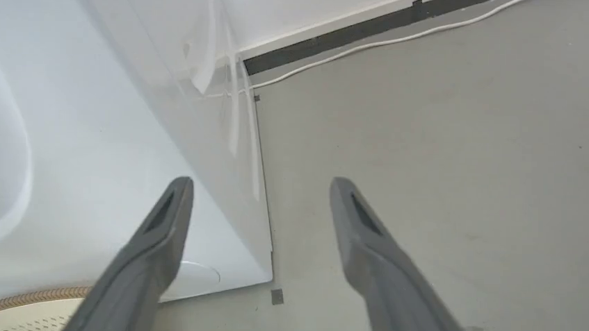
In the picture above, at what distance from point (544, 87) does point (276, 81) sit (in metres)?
0.501

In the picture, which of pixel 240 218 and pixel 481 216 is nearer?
pixel 240 218

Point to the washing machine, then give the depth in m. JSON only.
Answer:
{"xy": [87, 95], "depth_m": 0.204}

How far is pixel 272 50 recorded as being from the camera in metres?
0.791

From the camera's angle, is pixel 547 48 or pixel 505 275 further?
pixel 547 48

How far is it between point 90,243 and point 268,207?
0.976 ft

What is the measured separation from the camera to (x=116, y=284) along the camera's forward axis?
0.068 meters

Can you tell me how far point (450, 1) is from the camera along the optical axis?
762 mm

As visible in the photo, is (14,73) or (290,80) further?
(290,80)

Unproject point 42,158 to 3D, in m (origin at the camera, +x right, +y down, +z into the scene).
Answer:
(-0.190, -0.005, 0.235)

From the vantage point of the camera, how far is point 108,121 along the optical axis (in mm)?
221

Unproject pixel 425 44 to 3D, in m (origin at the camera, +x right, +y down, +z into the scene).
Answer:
(0.270, -0.254, 0.746)

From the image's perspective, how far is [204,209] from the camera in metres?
0.308

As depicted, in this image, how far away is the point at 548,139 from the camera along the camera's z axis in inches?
21.41

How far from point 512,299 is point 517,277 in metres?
0.029

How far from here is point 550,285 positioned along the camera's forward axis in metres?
0.418

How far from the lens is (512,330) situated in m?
0.396

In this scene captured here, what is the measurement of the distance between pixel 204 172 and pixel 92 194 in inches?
3.87
